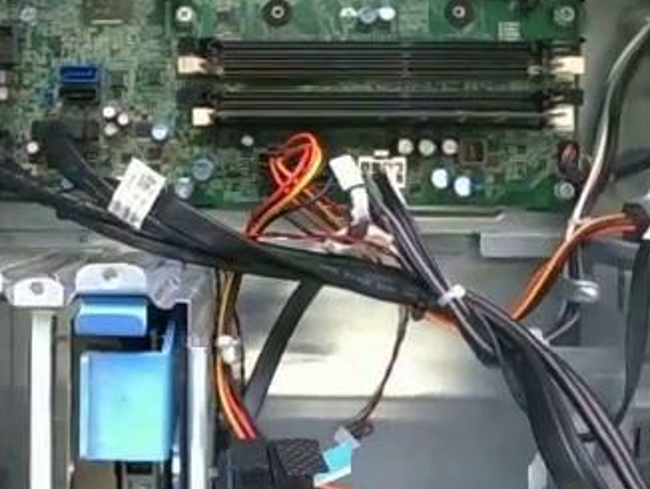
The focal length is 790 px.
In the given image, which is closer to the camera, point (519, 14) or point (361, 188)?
point (361, 188)

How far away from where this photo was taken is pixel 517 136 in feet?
1.102

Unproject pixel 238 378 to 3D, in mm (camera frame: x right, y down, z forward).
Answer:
(-32, 48, 288)

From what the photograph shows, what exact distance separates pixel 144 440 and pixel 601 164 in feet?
0.729

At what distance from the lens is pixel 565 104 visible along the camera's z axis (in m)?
0.319

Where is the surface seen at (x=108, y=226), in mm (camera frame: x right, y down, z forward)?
(-73, -6, 263)

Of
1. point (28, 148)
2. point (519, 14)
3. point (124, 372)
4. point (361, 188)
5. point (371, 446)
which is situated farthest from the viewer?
point (371, 446)

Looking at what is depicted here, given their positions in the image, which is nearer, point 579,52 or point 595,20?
point 579,52

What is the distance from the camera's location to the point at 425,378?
14.10 inches

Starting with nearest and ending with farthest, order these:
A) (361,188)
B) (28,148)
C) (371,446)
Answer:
1. (361,188)
2. (28,148)
3. (371,446)

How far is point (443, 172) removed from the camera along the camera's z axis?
0.326 m

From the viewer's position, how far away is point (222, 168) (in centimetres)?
32.5

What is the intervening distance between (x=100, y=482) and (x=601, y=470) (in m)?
0.146

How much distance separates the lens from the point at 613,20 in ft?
1.133

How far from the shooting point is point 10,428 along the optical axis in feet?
1.112

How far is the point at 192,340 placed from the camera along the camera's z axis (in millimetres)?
203

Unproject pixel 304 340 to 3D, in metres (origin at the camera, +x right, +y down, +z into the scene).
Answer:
(-0.010, 0.041, 0.352)

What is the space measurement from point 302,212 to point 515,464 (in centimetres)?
16.2

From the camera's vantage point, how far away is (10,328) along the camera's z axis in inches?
13.25

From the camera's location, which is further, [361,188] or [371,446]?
[371,446]

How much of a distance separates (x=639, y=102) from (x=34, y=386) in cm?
27.3

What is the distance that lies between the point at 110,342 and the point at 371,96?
166 millimetres

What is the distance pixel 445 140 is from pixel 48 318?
18.7cm
